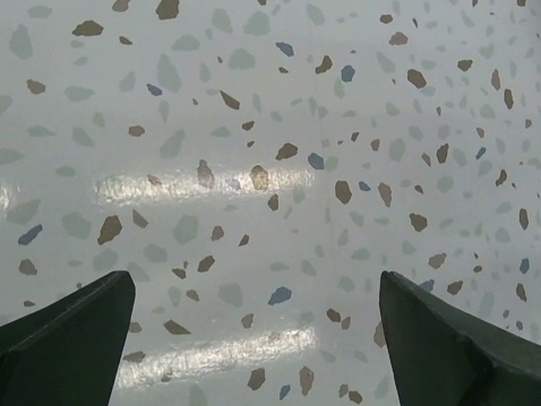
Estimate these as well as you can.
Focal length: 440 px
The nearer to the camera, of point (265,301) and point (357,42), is point (265,301).
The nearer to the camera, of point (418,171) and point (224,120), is point (224,120).
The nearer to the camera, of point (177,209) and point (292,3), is point (177,209).
